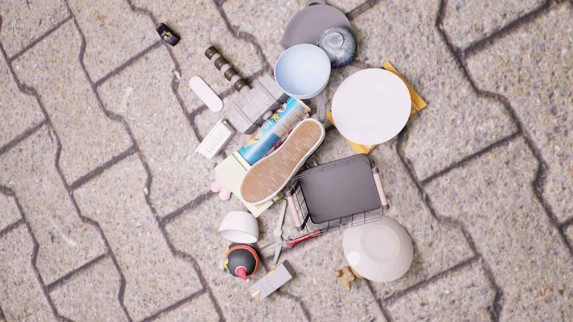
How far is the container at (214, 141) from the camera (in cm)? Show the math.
Opposite edges: (227, 120), (200, 153)
Actual span ≈ 12.8 cm
Span in the image = √((227 - 200)² + (153 - 120)²) = 43 px
Focal length ≈ 410 px
Depth = focal length × actual span / span in the image = 410 × 12.8 / 43 = 122.0 cm
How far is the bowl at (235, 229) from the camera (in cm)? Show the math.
Opposite edges: (218, 229), (258, 229)
Actual span ≈ 11.6 cm
Span in the image = 258 - 218 = 40 px
Depth = focal length × actual span / span in the image = 410 × 11.6 / 40 = 118.9 cm
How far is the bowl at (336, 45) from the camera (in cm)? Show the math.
Opposite edges: (327, 28), (350, 63)
Actual span ≈ 10.9 cm
Span in the image = √((350 - 327)² + (63 - 28)²) = 42 px
Depth = focal length × actual span / span in the image = 410 × 10.9 / 42 = 106.4 cm
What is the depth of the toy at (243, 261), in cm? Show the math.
Opposite edges: (247, 244), (236, 276)
Actual span ≈ 9.7 cm
Span in the image = √((247 - 236)² + (276 - 244)²) = 34 px
Depth = focal length × actual span / span in the image = 410 × 9.7 / 34 = 117.0 cm
